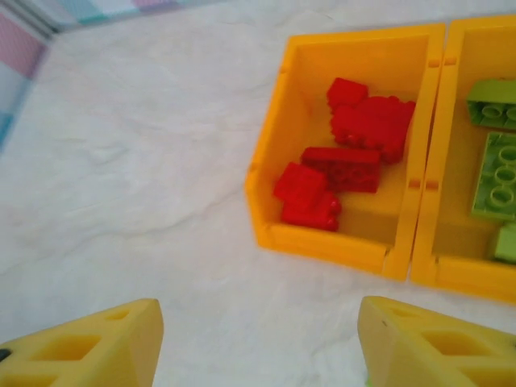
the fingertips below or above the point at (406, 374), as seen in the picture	Above.
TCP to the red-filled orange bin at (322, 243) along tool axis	13.3 centimetres.
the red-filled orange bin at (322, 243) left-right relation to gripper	Right.
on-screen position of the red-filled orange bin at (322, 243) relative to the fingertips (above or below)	Above.
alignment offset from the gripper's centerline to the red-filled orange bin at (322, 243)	Right 5.0 centimetres, down 6.8 centimetres.
